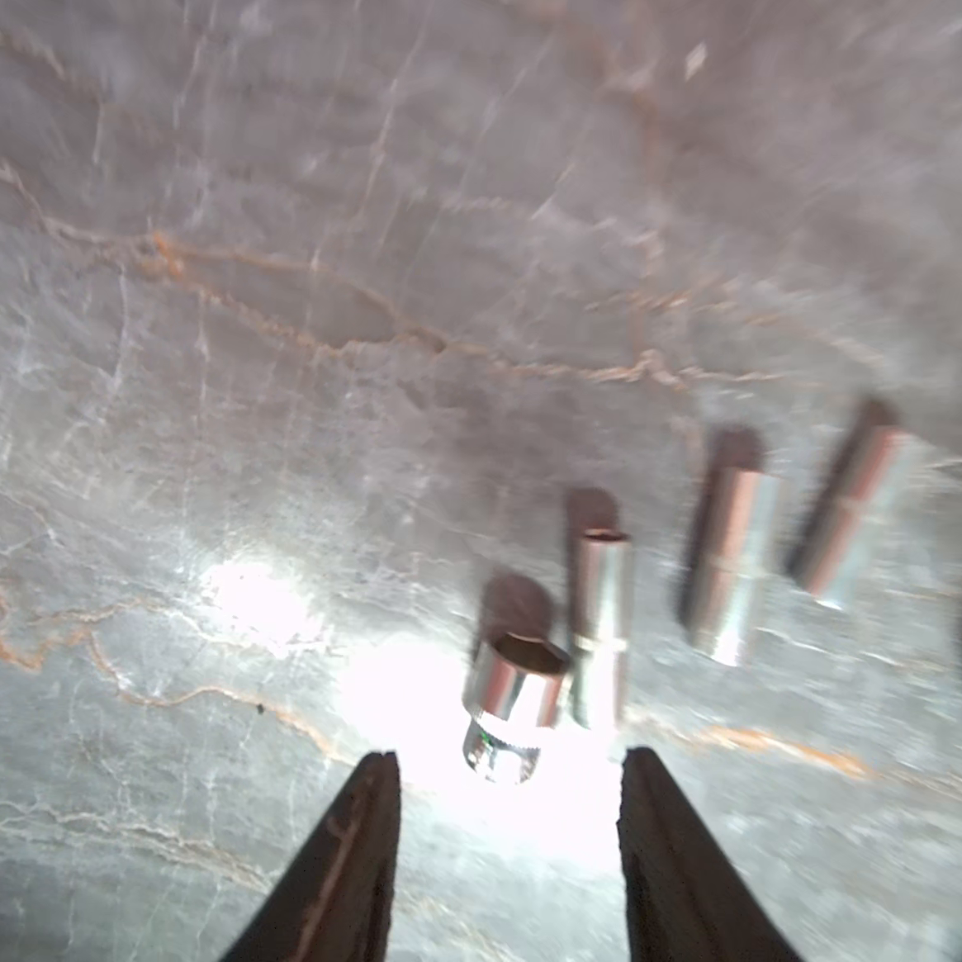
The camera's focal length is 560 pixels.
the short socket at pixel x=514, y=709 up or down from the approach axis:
Down.
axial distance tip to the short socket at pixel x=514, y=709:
34mm.
